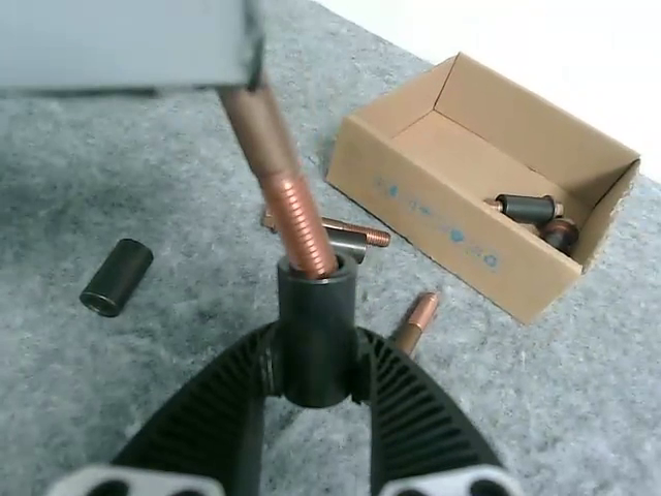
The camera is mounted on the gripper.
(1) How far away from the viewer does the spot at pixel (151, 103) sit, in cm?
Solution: about 31 centimetres
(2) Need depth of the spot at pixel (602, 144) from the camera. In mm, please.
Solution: about 325 millimetres
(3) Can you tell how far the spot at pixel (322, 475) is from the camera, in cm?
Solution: about 19 centimetres
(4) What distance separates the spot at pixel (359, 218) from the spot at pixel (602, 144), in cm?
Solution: about 18 centimetres
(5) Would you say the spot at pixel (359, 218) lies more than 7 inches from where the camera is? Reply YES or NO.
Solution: YES
